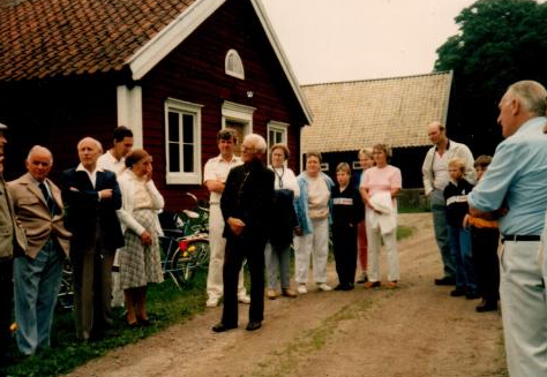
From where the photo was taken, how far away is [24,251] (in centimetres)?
511

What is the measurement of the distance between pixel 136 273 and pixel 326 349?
215 cm

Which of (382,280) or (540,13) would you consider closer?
(540,13)

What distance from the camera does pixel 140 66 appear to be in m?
10.5

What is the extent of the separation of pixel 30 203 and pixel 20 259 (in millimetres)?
520

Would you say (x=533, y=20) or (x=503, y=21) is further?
(x=503, y=21)

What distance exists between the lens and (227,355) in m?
5.17

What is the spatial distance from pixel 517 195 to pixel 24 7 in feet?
45.0

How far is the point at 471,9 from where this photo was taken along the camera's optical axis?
1398 cm

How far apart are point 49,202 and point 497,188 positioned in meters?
4.10

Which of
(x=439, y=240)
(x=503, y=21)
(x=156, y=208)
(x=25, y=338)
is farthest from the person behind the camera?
(x=503, y=21)

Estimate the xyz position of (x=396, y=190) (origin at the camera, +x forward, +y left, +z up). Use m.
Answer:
(7.97, -1.64, -0.03)

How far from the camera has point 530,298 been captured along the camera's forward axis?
3.13 m

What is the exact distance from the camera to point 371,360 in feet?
16.0

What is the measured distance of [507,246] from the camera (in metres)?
3.34

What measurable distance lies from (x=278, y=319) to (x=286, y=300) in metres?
1.03

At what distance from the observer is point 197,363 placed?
5.01 meters

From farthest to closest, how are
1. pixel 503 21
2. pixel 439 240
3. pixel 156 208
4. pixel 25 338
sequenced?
pixel 503 21, pixel 439 240, pixel 156 208, pixel 25 338

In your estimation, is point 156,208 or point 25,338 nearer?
point 25,338

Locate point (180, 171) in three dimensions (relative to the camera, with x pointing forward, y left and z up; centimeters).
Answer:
(1249, 195, 36)

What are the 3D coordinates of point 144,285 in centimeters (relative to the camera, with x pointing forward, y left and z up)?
(614, 133, -100)

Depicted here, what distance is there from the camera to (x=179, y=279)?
8.41 meters

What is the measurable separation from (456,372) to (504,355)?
59 cm
